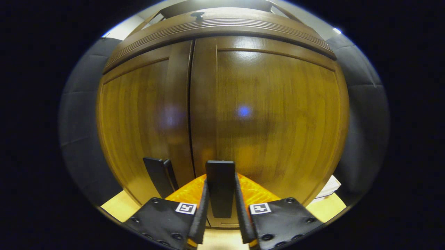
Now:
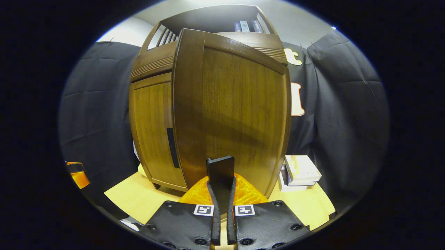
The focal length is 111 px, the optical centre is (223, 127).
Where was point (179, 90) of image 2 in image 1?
moved
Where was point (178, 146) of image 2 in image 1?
moved
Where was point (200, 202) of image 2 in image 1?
on the gripper
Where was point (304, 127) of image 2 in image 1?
hidden
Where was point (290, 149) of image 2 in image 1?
hidden
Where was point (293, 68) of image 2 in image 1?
hidden
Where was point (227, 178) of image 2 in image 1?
on the gripper
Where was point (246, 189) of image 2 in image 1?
on the gripper
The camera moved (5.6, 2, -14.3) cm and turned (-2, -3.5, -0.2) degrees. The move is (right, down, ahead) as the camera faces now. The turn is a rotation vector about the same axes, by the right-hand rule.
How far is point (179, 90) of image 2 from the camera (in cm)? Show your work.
In image 1: it moved, so can't triangulate
Depth by eye ~ 11.2 cm
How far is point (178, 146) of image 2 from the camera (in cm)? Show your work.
In image 1: it moved, so can't triangulate
Depth by eye ~ 12.5 cm
